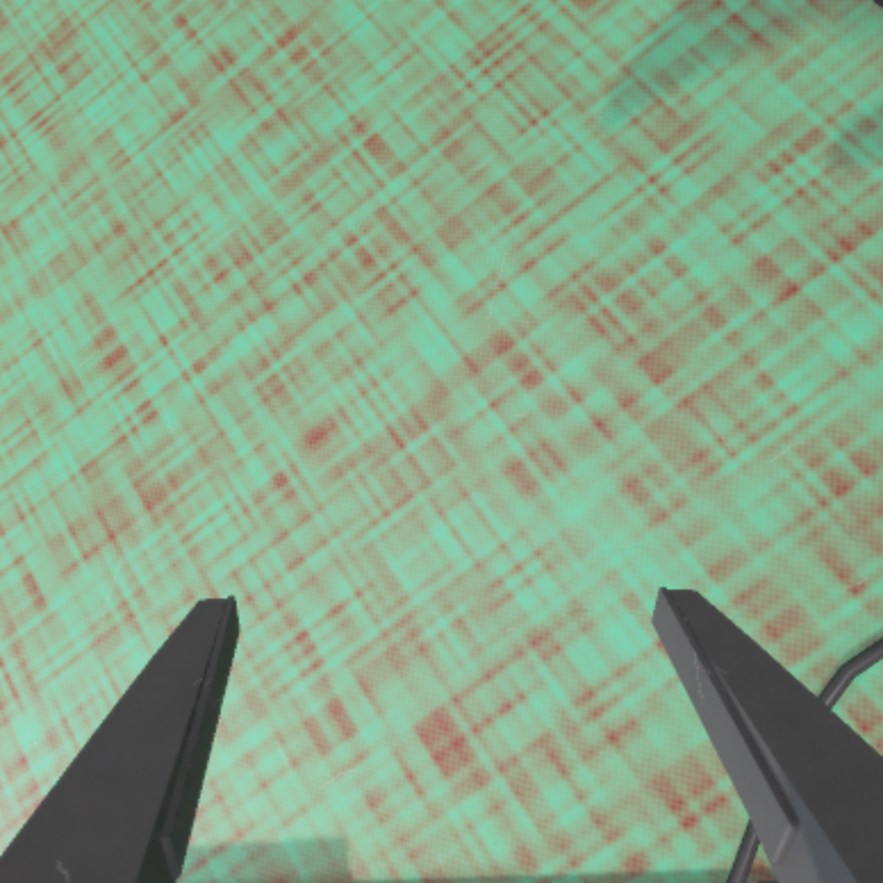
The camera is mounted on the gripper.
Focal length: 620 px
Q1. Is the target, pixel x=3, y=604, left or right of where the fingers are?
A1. left

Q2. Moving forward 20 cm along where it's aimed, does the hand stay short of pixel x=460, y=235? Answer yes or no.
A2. no

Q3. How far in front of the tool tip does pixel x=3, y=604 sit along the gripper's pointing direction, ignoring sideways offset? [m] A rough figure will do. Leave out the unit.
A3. 0.09

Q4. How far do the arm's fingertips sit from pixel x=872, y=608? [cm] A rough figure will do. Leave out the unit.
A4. 14

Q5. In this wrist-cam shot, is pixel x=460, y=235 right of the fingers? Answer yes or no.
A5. yes

